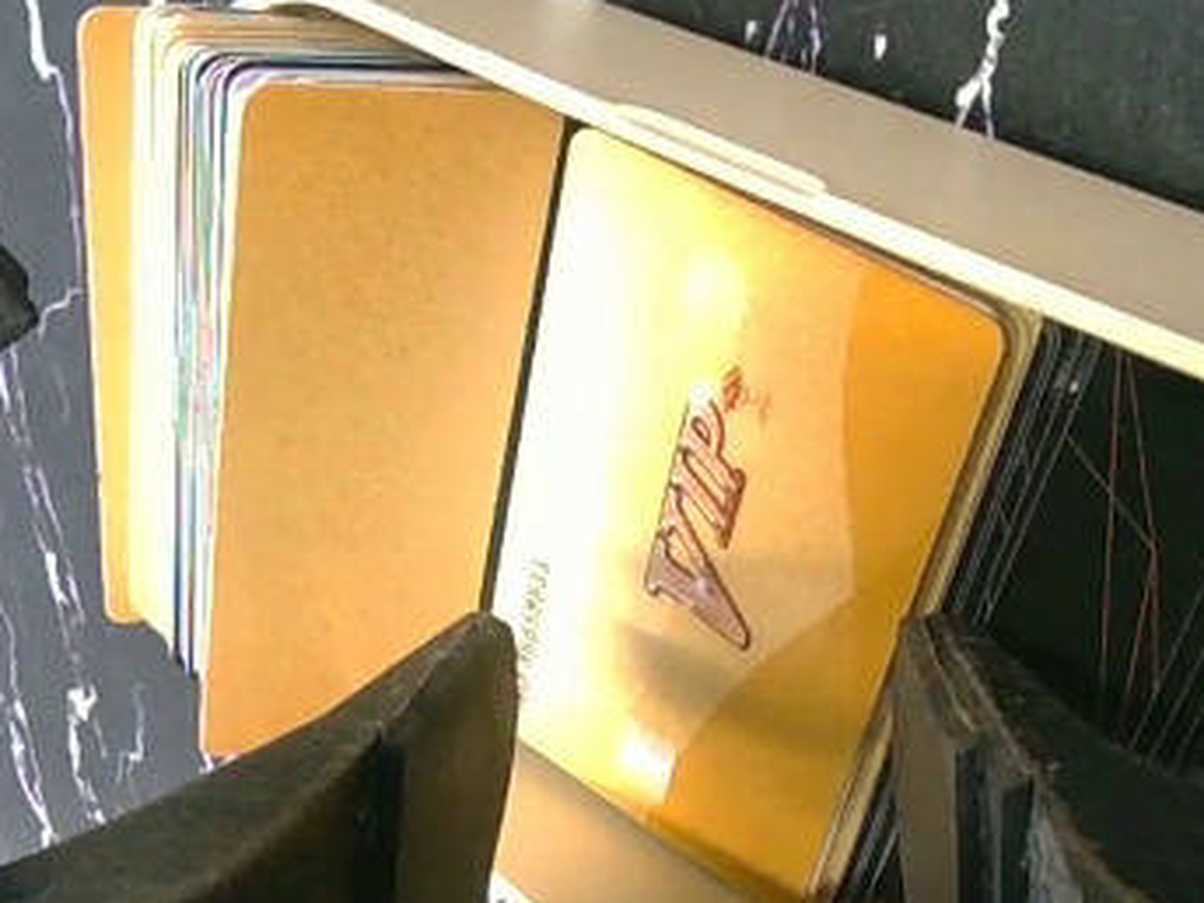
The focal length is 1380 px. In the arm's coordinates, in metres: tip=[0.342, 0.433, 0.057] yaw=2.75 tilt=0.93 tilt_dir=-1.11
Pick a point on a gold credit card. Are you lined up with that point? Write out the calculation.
Gold credit card: pixel (761, 407)
Going straight down, the gripper lands at: (752, 616)
Gap right in the picture ≈ 0.001 m
Gap up in the picture ≈ 0.024 m
Picture right, in the arm's axes = (cos(yaw), sin(yaw)) = (cos(2.75), sin(2.75)) = (-0.924, 0.382)
Picture up, in the arm's axes = (-sin(yaw), cos(yaw)) = (-0.382, -0.924)
Move = gap right · picture right + gap up · picture up = 0.001 · (-0.924, 0.382) + 0.024 · (-0.382, -0.924) = (-0.010, -0.022) m
Target = tip + move = (0.342, 0.433) + (-0.010, -0.022) = (0.332, 0.411) m
Length of the move = √((-0.010)² + (-0.022)²) = 0.024 m
Lined up (within 0.02 m)? 0.024 ≥ 0.02, so no
